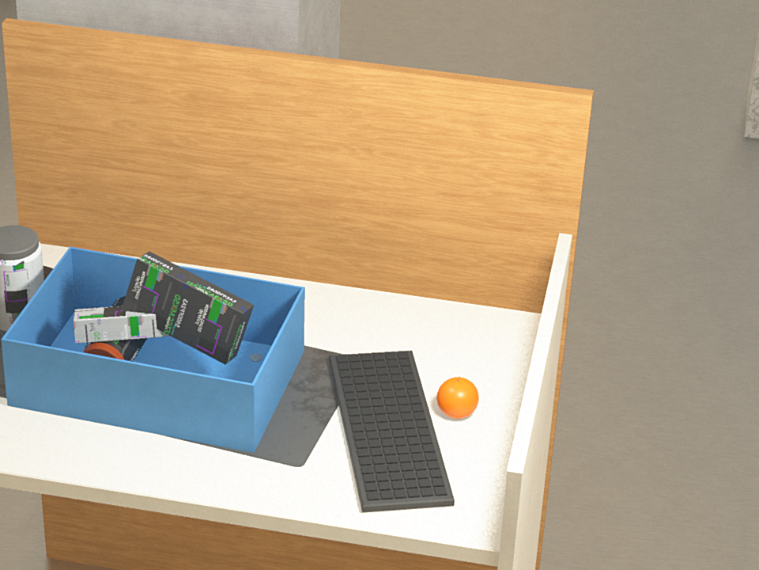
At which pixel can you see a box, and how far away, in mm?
(188, 307), 2714 mm

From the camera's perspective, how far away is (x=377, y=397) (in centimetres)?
275.8

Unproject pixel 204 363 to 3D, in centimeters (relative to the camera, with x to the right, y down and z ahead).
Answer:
(-26.8, 12.0, 283.6)

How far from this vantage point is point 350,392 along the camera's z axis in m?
2.769

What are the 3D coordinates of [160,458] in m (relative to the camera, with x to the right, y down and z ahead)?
(-0.312, 0.248, 2.648)

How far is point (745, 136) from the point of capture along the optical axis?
208.43 inches

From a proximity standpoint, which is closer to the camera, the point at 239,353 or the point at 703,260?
the point at 239,353

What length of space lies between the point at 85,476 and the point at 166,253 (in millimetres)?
734

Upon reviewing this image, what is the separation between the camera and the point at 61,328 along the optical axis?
289.3cm

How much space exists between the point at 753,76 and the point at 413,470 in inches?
116.91

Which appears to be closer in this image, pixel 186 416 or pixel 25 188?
pixel 186 416

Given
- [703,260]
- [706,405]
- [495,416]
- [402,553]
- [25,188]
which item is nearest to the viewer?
[495,416]

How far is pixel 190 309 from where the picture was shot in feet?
8.905

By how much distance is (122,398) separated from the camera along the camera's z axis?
2.673 m

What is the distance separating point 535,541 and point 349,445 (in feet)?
1.993

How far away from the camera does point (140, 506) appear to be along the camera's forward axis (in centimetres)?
259.4

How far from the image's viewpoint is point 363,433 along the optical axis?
2685 mm

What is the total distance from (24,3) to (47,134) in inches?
26.37
